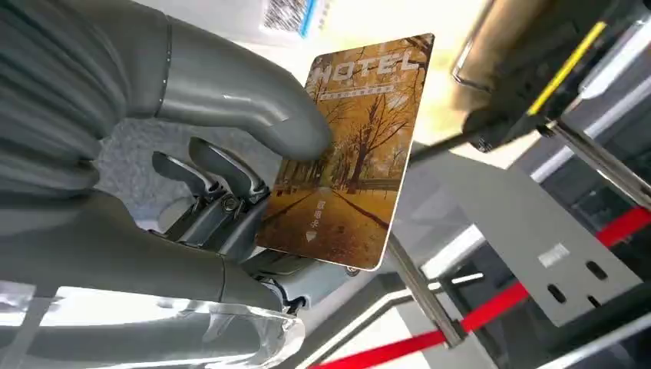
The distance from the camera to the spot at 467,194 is 108 cm.
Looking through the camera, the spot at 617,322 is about 73 cm away.
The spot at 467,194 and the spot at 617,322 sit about 48 cm from each other.
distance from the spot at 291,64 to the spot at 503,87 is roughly 20 cm
